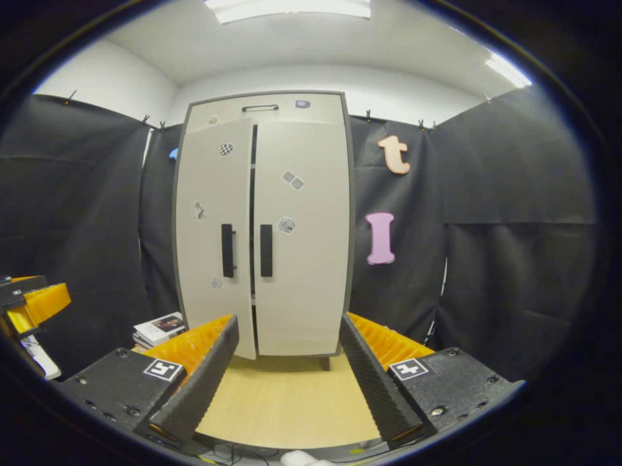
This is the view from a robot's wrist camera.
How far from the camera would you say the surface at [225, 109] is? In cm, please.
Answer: 51.8 cm.
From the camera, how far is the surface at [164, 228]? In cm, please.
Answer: 94.5 cm.
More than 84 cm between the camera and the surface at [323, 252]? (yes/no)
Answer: No.
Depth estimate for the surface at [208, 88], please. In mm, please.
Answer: 1092 mm.
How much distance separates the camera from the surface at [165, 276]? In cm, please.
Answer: 95.3 cm.
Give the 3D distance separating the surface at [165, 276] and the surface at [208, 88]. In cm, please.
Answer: 158.9 cm.
